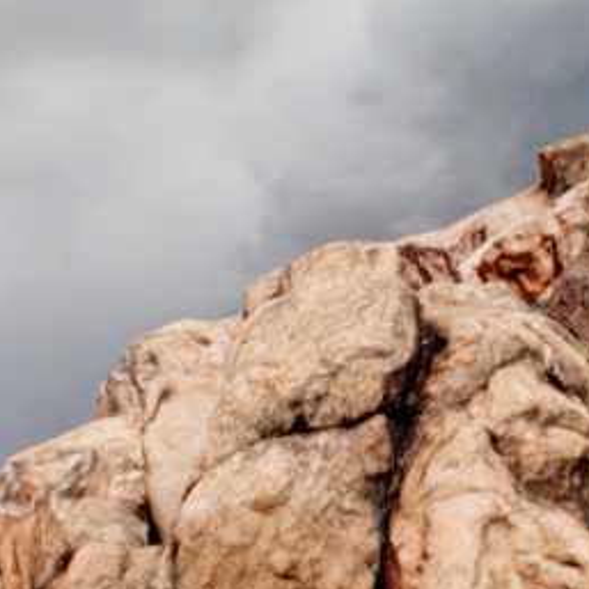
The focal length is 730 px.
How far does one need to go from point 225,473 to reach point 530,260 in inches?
2483

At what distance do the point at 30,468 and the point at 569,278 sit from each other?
67.7 m

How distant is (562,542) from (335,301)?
342 centimetres

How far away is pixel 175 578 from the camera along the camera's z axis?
23.3 ft

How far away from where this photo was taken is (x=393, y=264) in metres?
7.96

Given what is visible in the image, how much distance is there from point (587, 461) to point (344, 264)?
11.7ft

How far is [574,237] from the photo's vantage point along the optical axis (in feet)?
202

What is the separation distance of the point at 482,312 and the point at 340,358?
71.2 inches

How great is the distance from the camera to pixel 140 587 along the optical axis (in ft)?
25.8

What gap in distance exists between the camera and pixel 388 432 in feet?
22.0

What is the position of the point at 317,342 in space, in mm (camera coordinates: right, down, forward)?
(260, 518, 7255)

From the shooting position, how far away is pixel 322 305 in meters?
7.60

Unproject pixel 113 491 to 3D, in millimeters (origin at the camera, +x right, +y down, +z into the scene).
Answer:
(-12630, 14329, 52311)

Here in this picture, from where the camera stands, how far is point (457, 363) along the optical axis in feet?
21.5

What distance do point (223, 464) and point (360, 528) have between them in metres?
1.55

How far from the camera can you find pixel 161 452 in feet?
33.1

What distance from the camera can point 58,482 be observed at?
57269 mm

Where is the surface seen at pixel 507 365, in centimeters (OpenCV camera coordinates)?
(190, 65, 629)
